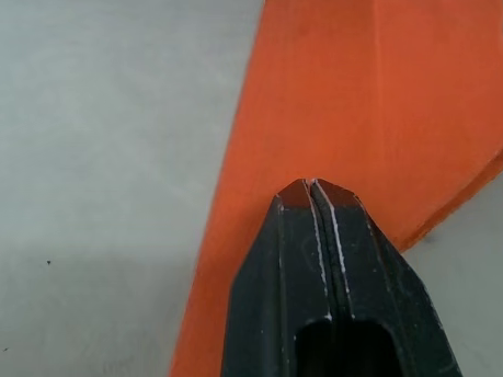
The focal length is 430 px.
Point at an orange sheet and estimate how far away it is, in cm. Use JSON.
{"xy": [379, 89], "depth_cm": 12.1}
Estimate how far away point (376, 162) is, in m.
0.108
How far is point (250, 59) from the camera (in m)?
0.126
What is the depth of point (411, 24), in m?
0.133
